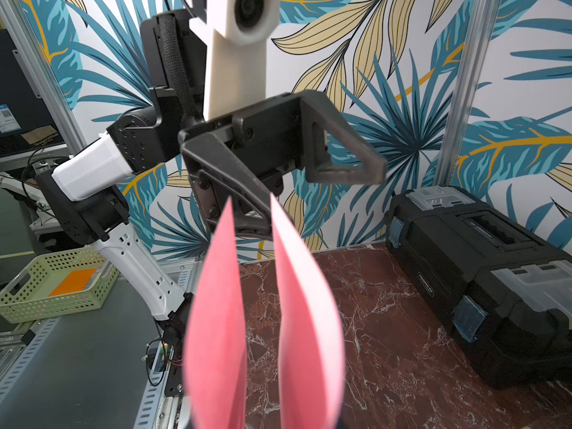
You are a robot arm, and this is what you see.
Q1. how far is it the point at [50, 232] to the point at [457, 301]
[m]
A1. ~1.585 metres

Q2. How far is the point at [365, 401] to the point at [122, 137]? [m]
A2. ~0.575 metres

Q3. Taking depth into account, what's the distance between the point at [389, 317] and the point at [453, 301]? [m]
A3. ~0.143 metres

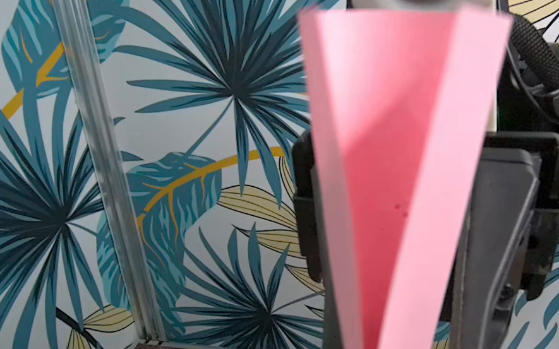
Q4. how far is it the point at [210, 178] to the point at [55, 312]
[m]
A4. ~0.330 metres

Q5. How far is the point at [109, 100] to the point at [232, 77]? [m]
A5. ~0.238 metres

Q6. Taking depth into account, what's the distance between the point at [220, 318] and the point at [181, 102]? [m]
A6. ~0.418 metres

